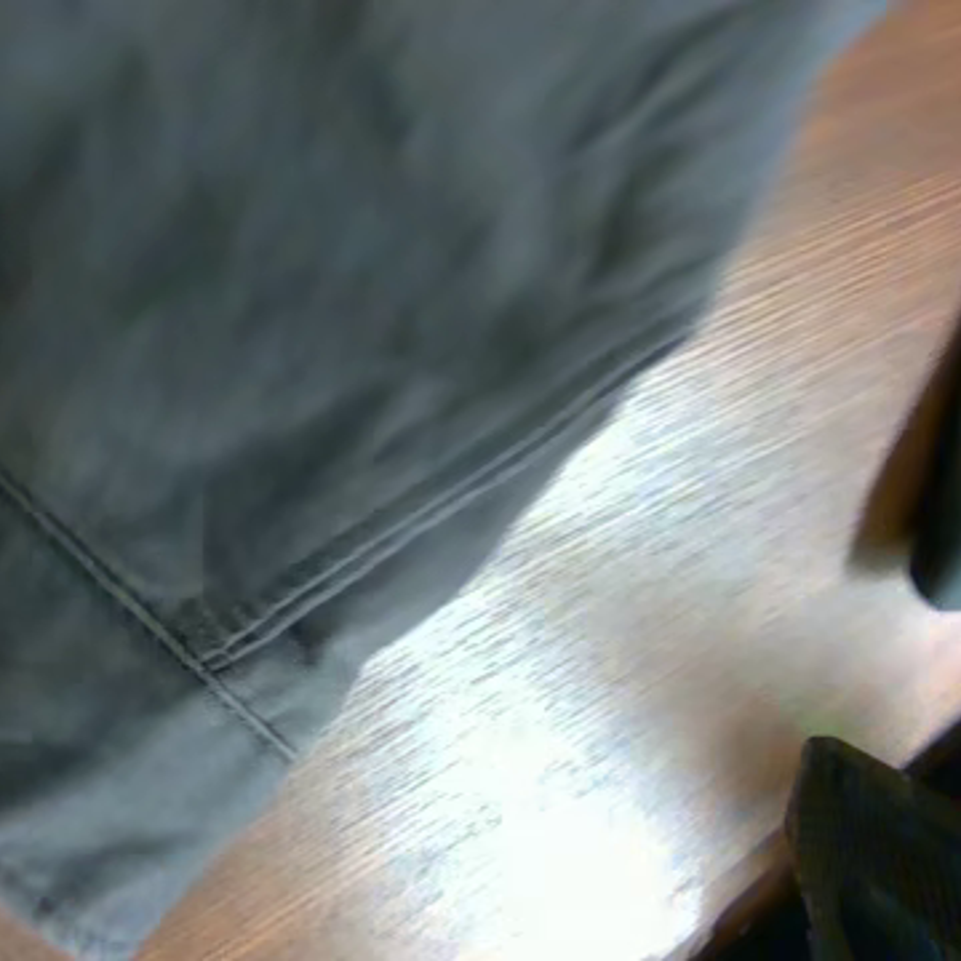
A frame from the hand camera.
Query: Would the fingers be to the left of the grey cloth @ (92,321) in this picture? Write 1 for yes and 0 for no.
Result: 0
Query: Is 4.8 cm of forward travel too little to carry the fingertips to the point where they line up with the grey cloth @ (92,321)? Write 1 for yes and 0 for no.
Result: 1
